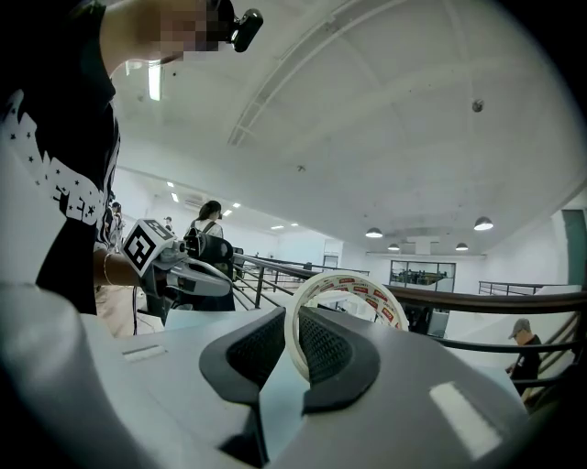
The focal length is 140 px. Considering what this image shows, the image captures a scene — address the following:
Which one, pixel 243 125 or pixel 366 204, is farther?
pixel 366 204

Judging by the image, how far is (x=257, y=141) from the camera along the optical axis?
9.127 ft

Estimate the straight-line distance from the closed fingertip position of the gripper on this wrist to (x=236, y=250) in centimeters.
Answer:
315.3

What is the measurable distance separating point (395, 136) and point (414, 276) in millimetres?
6581

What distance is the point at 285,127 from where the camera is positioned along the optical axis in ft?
7.94

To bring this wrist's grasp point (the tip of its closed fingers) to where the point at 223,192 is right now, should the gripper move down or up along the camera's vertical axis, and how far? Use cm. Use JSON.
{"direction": "up", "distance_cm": 110.6}

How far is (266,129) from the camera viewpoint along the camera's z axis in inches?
97.29

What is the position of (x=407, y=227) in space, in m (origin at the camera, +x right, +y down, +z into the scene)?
(5.357, -0.418, 5.325)

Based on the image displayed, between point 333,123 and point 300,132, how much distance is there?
0.70 metres

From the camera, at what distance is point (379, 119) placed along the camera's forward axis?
1845mm

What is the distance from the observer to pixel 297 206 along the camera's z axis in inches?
163.38

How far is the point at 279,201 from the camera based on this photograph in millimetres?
3816

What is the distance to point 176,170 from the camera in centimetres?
238.1

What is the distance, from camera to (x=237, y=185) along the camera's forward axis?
3154mm

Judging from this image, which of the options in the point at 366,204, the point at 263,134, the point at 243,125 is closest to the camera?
the point at 243,125

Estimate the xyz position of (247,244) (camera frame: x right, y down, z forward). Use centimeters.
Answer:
(-226.3, 37.9, 676.0)

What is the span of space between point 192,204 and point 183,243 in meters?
7.51

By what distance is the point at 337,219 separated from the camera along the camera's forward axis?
16.751ft

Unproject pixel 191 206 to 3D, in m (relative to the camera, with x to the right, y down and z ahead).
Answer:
(-4.996, -1.493, 5.890)

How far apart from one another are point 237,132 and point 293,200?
231.7 cm

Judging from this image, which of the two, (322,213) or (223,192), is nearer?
(223,192)

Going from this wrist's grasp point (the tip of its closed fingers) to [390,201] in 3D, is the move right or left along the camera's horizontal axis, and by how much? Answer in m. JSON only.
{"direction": "right", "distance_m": 3.374}

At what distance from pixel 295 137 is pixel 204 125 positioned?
6.535 feet

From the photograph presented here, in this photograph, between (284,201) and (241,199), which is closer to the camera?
(241,199)

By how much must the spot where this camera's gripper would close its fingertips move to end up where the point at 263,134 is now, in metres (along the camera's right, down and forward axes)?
(-0.616, -2.298, 2.483)

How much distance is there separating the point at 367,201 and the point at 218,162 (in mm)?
4720

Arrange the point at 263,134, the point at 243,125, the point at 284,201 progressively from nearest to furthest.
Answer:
the point at 243,125, the point at 263,134, the point at 284,201
